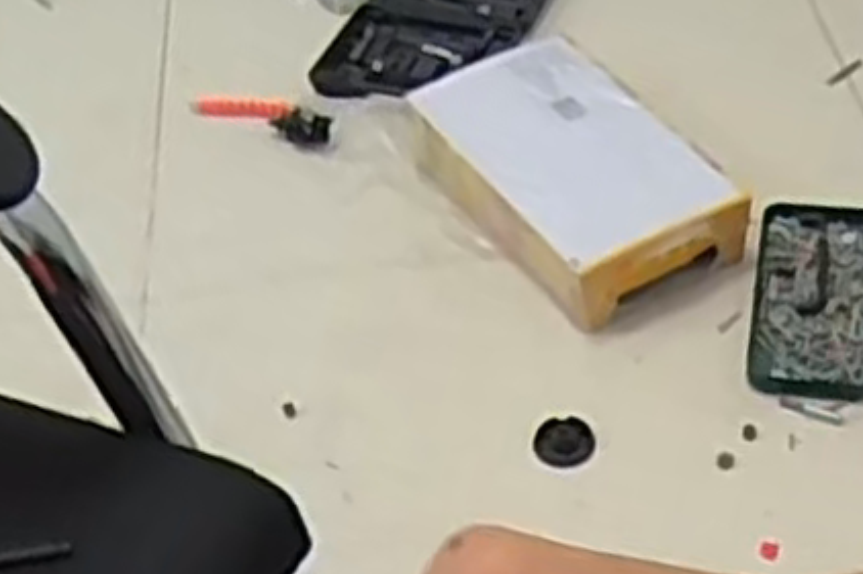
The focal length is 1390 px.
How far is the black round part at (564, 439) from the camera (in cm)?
127.9
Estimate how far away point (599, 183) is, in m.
1.39
